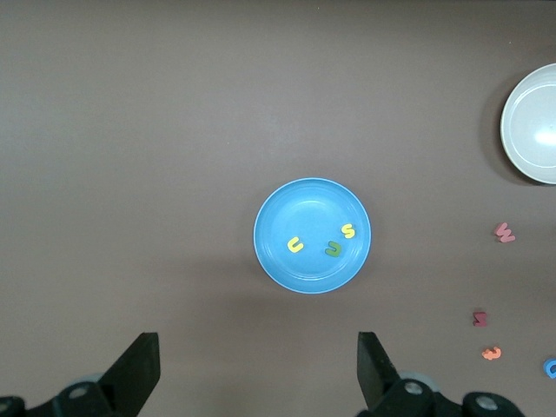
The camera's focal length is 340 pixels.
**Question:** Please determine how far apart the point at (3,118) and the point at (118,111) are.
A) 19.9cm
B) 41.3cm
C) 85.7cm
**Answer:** A) 19.9cm

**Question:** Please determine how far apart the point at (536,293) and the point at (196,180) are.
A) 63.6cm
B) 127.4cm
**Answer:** A) 63.6cm

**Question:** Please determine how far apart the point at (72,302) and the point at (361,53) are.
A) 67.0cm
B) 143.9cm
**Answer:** A) 67.0cm

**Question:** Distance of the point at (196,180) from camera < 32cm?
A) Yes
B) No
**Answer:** B) No

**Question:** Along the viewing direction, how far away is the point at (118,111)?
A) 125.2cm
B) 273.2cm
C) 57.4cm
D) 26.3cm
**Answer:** C) 57.4cm

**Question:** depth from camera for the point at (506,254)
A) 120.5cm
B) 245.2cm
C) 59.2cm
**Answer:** C) 59.2cm

